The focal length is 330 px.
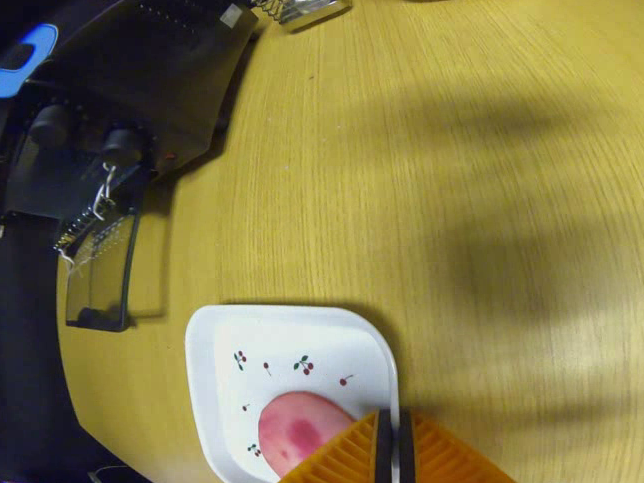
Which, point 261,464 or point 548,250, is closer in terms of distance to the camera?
point 548,250

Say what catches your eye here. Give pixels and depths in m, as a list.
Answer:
- glossy square plate (230, 390): 0.197 m

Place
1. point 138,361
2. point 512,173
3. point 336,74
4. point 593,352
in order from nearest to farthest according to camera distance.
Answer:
point 593,352
point 512,173
point 336,74
point 138,361

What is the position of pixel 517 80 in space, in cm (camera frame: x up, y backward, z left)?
(10.8, -13.7, -9.8)

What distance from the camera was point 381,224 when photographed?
0.17 metres

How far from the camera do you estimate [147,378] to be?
28.2cm

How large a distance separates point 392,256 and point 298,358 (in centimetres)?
8.3

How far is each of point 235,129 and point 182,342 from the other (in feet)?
0.66

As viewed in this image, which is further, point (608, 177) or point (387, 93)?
point (387, 93)

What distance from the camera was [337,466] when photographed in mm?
88

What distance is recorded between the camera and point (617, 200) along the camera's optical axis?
10.2 cm

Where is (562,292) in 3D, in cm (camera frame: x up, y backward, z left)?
(-2.3, -11.0, -10.1)

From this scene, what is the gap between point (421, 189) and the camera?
0.513 ft

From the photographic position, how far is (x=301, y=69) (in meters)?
0.23

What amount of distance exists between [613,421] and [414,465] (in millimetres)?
100

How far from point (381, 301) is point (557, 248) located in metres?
0.09

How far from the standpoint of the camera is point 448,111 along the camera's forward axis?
0.16 metres

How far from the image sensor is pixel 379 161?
0.17 meters
